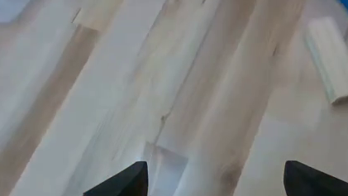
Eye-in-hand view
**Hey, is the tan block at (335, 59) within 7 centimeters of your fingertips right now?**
no

